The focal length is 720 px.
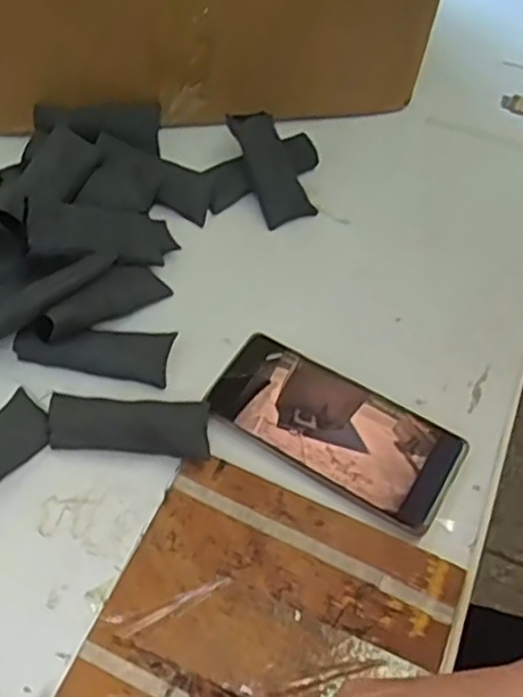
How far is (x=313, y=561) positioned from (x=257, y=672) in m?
0.07

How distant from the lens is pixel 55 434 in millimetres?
452

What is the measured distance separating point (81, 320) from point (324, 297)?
0.593ft

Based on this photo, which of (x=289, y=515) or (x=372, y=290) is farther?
(x=372, y=290)

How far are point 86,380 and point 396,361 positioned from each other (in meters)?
0.22

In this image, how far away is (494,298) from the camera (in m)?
0.58

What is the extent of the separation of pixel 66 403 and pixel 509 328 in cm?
33.3

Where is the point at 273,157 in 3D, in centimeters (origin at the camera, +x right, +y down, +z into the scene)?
(0.9, -15.6, 59.5)

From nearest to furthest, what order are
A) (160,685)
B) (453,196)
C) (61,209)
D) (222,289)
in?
(160,685), (61,209), (222,289), (453,196)

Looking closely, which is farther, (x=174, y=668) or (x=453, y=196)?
(x=453, y=196)

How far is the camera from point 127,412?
0.46m

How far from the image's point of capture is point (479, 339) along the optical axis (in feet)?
1.79

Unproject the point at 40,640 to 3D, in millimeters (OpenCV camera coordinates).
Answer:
(-124, 164, 396)

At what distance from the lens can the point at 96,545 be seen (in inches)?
16.85

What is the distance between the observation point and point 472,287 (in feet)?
1.95

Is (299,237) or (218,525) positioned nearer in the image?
(218,525)

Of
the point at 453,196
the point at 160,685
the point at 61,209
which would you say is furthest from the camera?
the point at 453,196

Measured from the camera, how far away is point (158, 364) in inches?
19.45

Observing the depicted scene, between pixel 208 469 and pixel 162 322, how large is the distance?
0.406 ft

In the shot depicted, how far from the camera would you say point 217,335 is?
523mm

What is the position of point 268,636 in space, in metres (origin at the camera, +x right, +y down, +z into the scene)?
(0.004, 0.158, 0.397)

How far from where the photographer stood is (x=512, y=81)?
721 mm

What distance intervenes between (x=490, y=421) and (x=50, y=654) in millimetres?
314
